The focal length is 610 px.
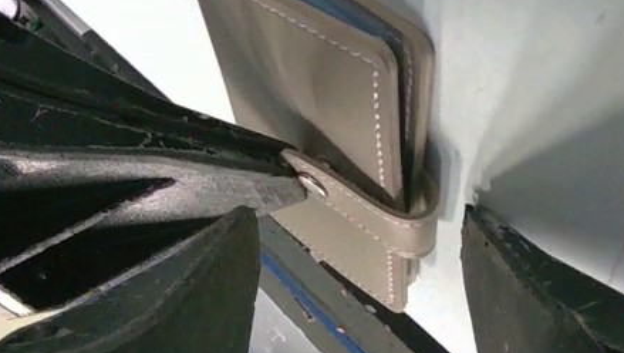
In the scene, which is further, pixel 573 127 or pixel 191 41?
pixel 191 41

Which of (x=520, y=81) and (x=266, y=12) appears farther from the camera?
(x=266, y=12)

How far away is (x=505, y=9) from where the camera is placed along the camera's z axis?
0.099m

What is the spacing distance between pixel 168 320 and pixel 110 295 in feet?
0.053

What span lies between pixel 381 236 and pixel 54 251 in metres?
0.089

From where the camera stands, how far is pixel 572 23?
9.0 centimetres

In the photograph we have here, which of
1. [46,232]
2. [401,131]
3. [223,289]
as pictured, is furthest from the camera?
[46,232]

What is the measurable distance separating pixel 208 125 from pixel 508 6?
0.087 meters

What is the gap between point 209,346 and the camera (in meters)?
0.098

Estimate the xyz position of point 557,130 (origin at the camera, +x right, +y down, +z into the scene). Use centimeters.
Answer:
(4.4, -0.8, 10.6)

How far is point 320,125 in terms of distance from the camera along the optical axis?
151mm

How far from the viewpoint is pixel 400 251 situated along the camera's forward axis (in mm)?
158

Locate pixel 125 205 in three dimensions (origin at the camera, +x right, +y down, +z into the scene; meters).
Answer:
(-0.047, 0.007, 0.160)

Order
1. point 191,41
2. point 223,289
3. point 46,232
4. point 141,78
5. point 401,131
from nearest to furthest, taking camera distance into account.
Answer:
point 223,289, point 401,131, point 46,232, point 191,41, point 141,78

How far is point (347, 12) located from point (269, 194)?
5.8 cm

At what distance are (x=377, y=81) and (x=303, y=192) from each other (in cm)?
5.6

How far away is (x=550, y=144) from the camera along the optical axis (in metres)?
0.110

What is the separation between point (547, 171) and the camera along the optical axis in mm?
115

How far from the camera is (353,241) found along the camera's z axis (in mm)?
178

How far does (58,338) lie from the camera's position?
0.074m

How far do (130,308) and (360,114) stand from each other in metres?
0.066

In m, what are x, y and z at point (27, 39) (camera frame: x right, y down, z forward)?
(-0.067, -0.033, 0.149)

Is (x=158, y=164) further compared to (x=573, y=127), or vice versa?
(x=158, y=164)
